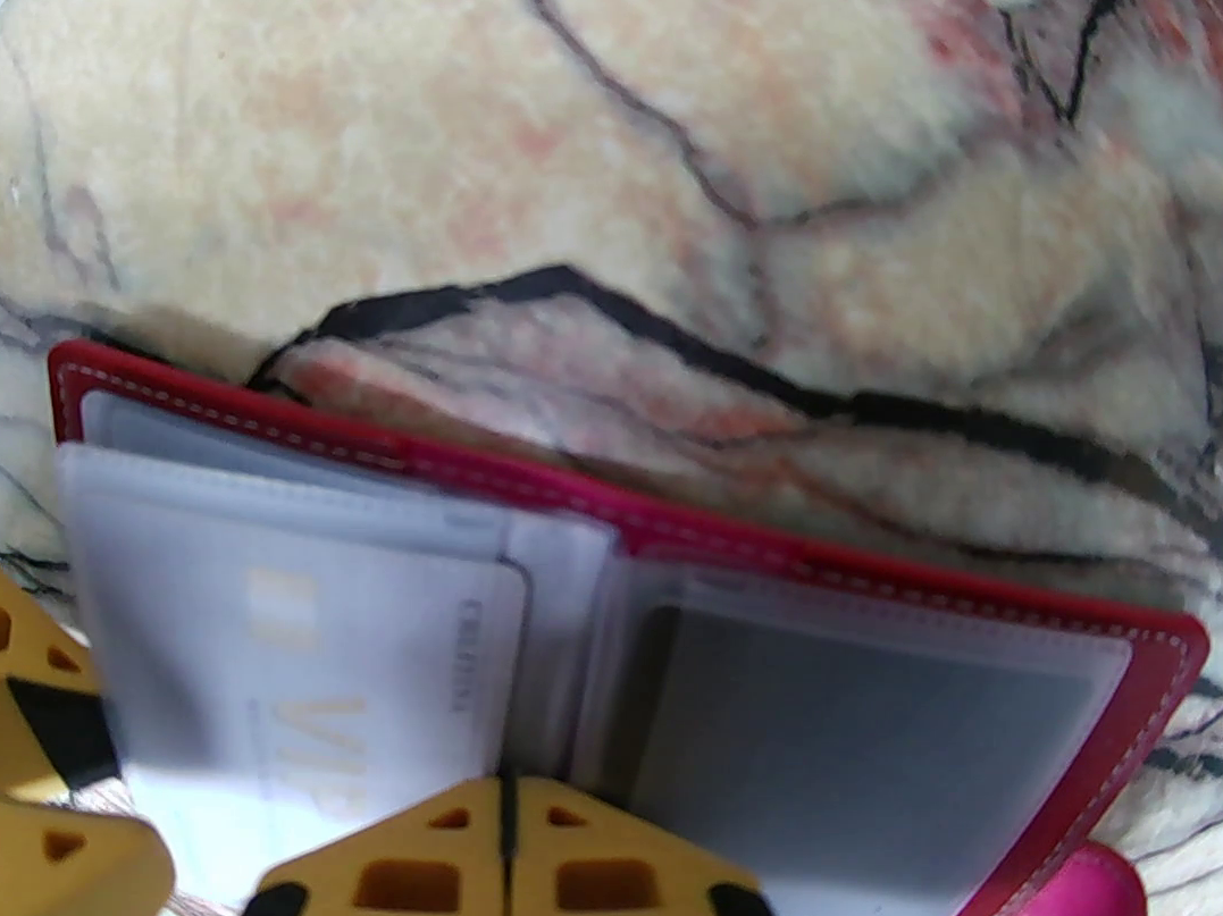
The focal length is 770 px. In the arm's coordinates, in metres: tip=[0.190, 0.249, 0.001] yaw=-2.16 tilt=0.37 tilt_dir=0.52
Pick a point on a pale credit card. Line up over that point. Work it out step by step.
Pale credit card: at (313, 680)
Spot straight below the gripper: (536, 738)
Gap right in the picture ≈ -0.025 m
Gap up in the picture ≈ 0.014 m
Picture right, in the arm's axes = (cos(yaw), sin(yaw)) = (cos(-2.16), sin(-2.16)) = (-0.556, -0.831)
Picture up, in the arm's axes = (-sin(yaw), cos(yaw)) = (0.831, -0.556)
Move = gap right · picture right + gap up · picture up = -0.025 · (-0.556, -0.831) + 0.014 · (0.831, -0.556) = (0.026, 0.013) m
Goal = tip + move = (0.190, 0.249) + (0.026, 0.013) = (0.216, 0.262) m
Distance to move = √(0.026² + 0.013²) = 0.029 m
Lined up already (within 0.02 m)? 0.029 ≥ 0.02, so no
